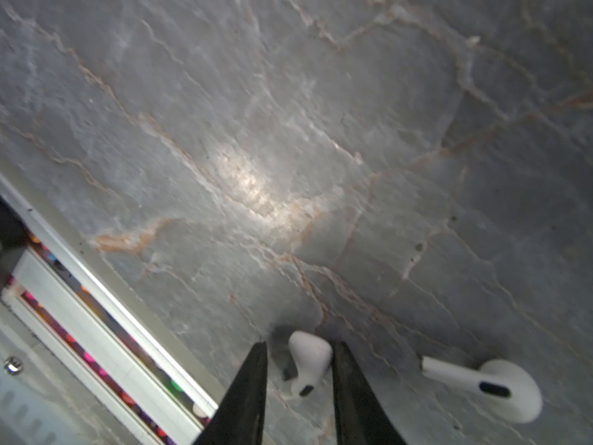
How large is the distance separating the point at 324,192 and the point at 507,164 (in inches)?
2.09

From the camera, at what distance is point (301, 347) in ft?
0.30

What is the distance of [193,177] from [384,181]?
67mm

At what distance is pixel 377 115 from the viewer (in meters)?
0.07

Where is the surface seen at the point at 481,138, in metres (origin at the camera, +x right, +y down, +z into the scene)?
(0.053, -0.023, 0.070)

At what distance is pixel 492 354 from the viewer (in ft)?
0.28

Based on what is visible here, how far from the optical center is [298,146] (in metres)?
0.08

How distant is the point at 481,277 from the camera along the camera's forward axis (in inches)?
3.14

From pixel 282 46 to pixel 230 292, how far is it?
0.274ft

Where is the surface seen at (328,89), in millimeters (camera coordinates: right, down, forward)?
(10, -38, 75)

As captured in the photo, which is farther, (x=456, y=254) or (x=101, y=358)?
(x=101, y=358)

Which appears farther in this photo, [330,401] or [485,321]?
[330,401]

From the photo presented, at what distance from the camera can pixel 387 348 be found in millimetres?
93

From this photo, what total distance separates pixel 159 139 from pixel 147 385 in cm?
11.4

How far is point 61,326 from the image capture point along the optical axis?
0.14 m

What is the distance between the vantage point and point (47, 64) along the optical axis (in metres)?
0.09

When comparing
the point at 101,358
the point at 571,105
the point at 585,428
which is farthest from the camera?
the point at 101,358

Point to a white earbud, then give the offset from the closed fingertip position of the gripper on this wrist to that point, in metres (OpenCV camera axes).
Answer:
(309, 362), offset (0.005, -0.002, -0.007)
